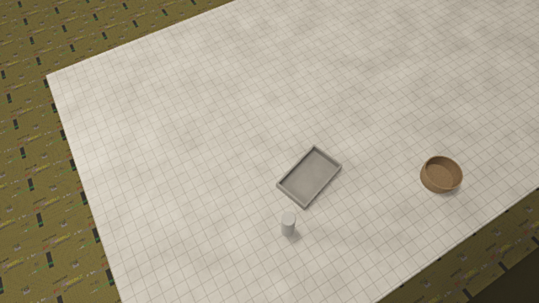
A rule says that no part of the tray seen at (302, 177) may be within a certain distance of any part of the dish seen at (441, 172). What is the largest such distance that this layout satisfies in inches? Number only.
6
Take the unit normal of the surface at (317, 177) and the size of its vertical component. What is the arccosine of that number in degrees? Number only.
0
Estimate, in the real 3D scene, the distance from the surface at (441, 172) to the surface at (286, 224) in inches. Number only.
13
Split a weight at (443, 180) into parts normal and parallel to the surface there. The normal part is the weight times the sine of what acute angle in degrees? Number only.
90
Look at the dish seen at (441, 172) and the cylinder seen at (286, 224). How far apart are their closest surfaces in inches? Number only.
10
